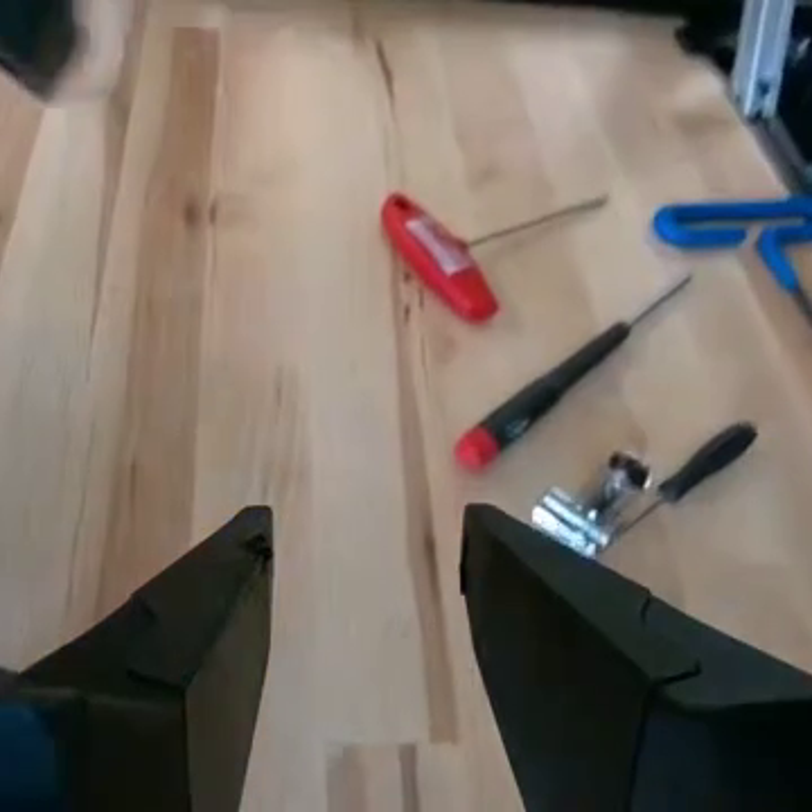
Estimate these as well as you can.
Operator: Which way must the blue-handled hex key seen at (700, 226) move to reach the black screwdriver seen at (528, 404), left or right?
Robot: Left.
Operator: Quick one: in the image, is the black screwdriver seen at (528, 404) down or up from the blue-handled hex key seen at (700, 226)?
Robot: Down.
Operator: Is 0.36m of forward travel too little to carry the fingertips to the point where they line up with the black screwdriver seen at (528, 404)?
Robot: No.
